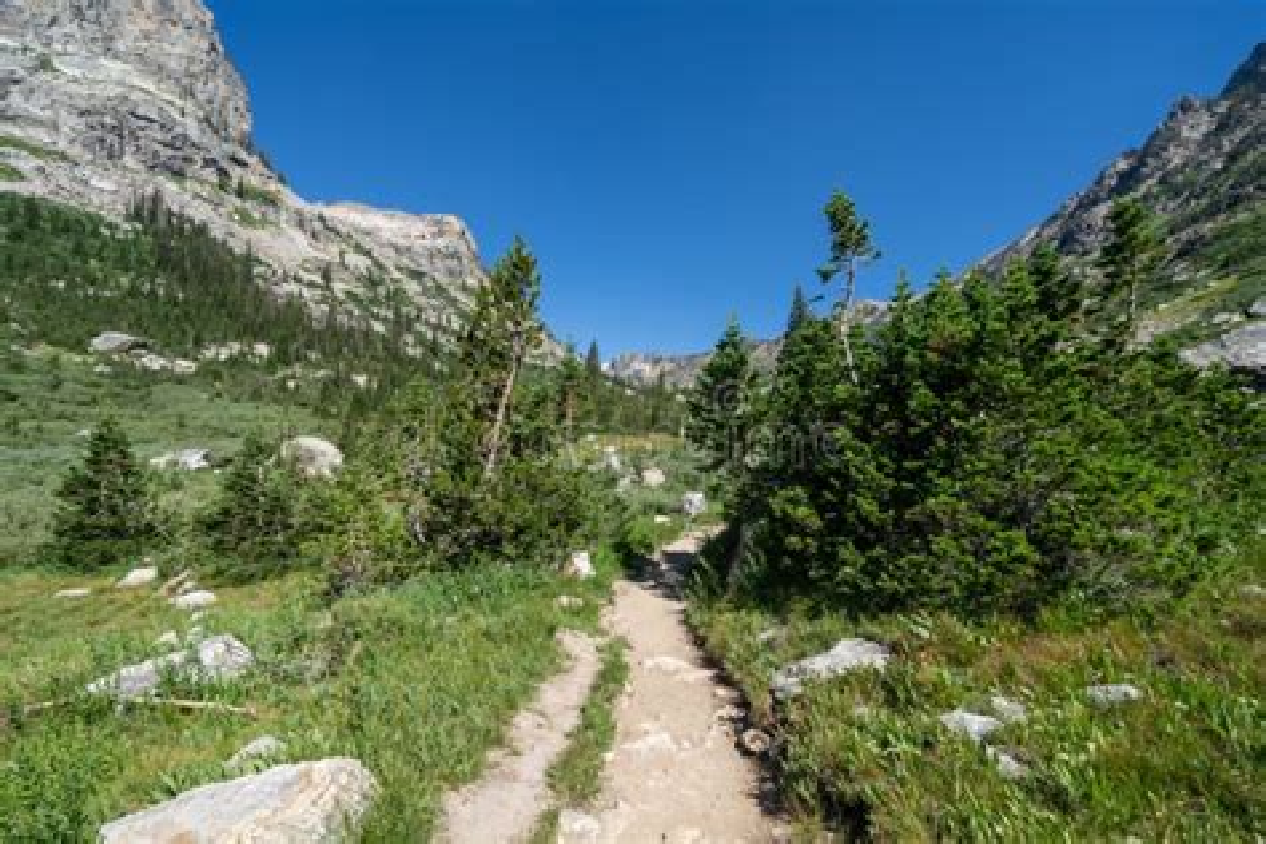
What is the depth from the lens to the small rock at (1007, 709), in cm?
565.2
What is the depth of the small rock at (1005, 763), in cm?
478.7
